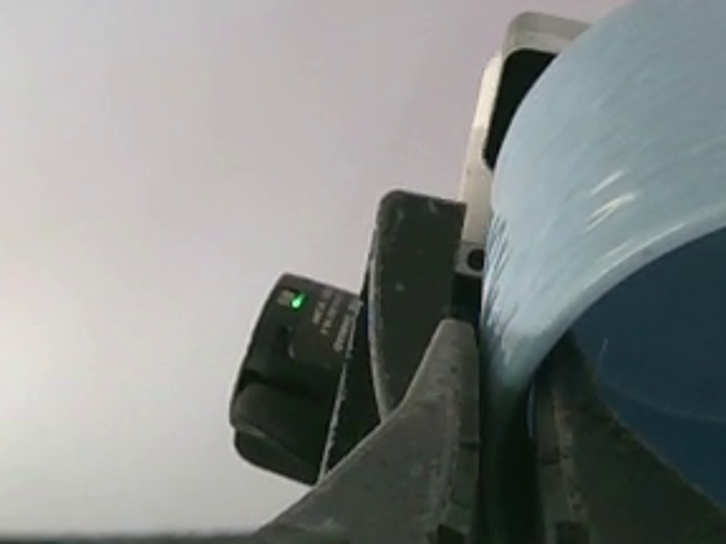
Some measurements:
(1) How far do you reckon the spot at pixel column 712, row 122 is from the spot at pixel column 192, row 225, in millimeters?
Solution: It's about 706 mm.
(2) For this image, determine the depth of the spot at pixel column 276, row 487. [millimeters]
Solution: I'd estimate 847 mm.
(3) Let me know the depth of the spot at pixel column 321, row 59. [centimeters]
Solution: Roughly 77.5 cm.
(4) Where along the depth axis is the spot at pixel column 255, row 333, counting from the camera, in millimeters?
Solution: The depth is 331 mm.
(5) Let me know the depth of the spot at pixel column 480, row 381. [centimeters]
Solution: 12.6 cm from the camera.
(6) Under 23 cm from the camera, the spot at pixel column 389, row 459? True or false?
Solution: True
